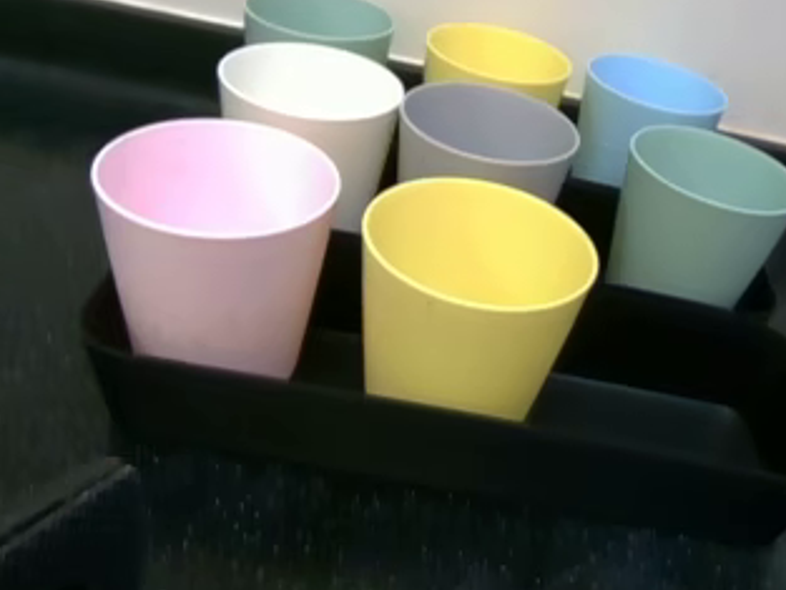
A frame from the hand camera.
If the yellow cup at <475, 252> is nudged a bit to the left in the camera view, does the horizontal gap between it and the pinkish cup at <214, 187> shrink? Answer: yes
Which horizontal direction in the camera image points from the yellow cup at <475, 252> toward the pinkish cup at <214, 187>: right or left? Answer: left
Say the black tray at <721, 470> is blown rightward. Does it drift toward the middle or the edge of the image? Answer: the edge
